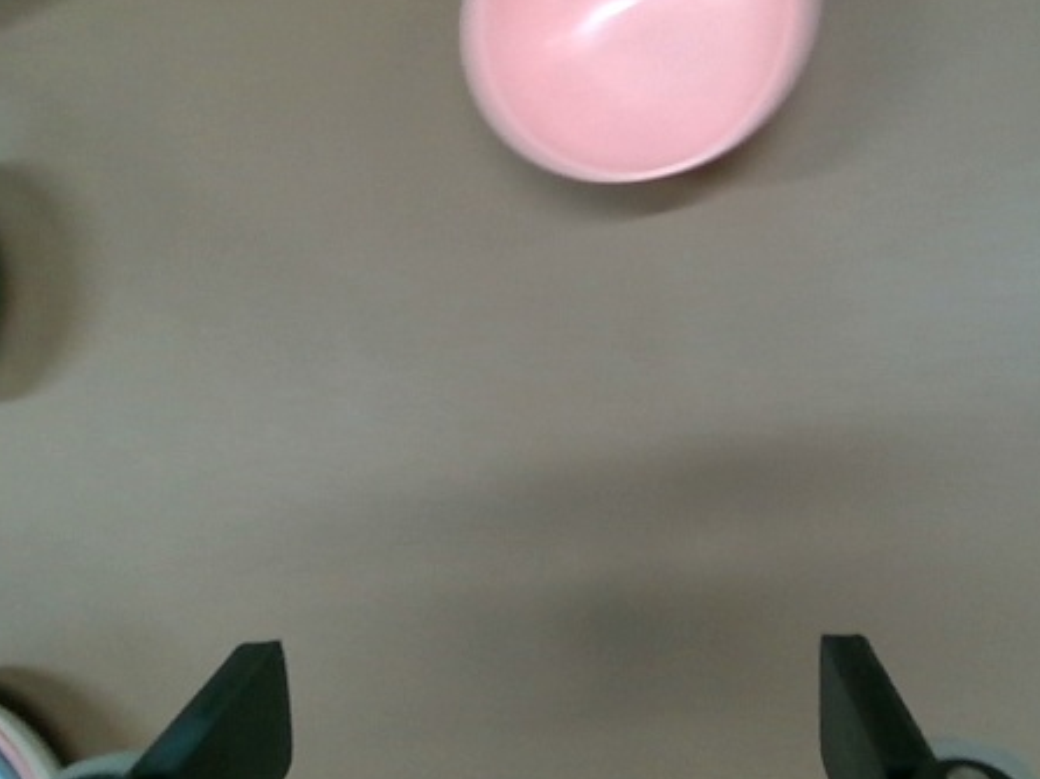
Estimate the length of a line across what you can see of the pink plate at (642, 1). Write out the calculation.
Physical size ≈ 14.4 cm
Edges: (462, 9), (817, 9)
Size in pixels = 817 - 462 = 355 px
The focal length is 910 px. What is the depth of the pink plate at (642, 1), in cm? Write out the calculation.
Depth = focal length * physical size / size in pixels = 910 * 14.4 / 355 = 36.9 cm
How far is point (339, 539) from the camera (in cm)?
42.9
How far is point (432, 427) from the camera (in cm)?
41.9
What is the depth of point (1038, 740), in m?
0.340
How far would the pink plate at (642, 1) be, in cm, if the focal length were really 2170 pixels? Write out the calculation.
Depth = focal length * physical size / size in pixels = 2170 * 14.4 / 355 = 88.0 cm
